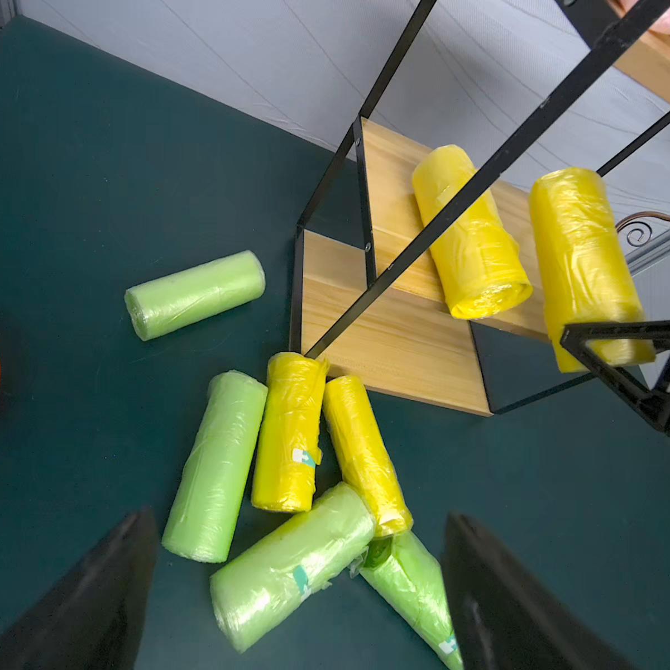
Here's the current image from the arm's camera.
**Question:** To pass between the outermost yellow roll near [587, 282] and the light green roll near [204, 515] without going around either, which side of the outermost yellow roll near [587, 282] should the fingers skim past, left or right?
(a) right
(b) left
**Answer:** b

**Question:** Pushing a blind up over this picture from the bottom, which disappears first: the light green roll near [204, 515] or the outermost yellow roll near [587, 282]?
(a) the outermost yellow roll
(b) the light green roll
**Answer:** b

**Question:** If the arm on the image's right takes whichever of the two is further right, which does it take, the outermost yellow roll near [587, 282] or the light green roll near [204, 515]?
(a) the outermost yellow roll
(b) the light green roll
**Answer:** a

